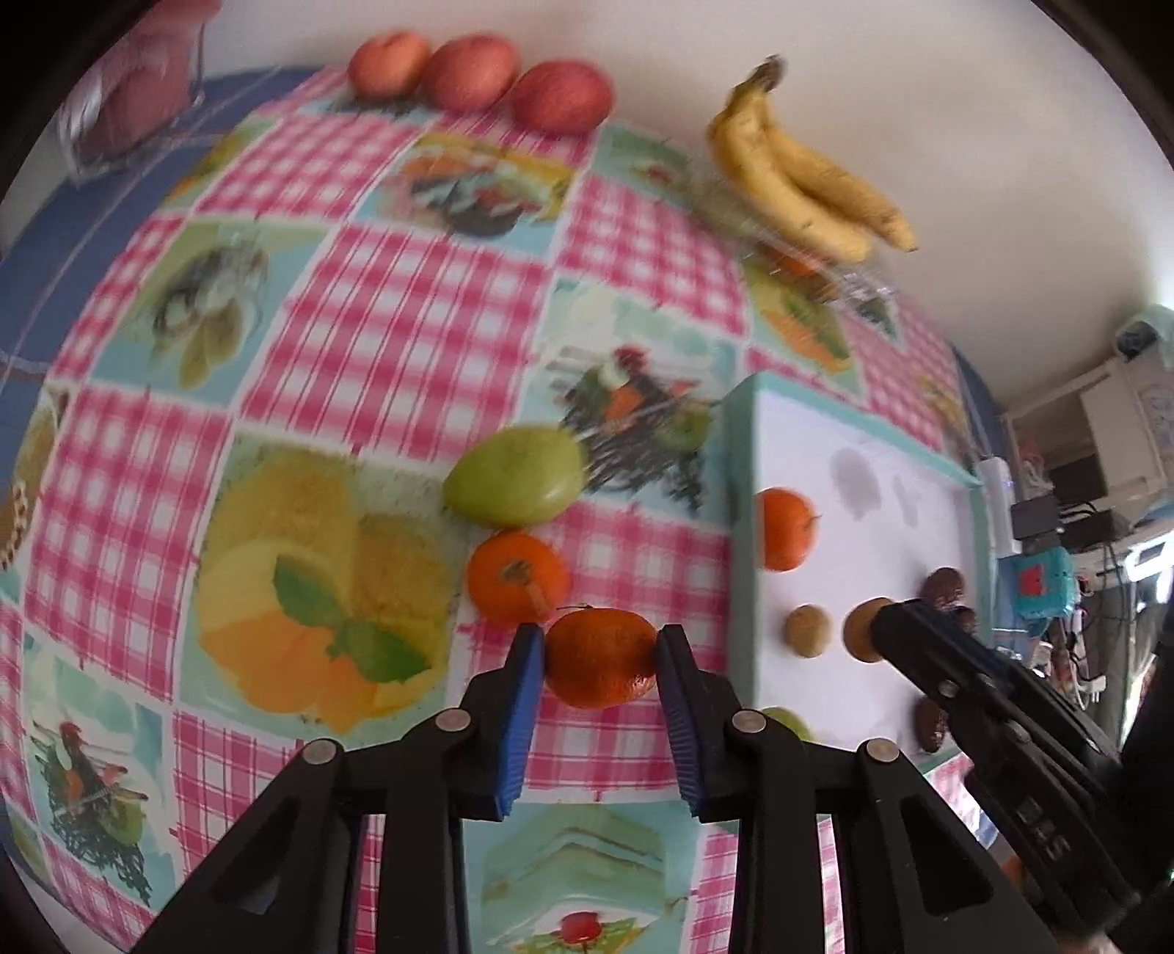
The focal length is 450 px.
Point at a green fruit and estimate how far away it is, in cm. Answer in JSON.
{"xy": [518, 478], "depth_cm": 15.3}
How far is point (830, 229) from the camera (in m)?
0.246
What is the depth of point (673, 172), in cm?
29.7
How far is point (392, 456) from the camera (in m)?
0.168
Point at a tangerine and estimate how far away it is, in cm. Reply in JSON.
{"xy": [599, 668], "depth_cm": 11.5}
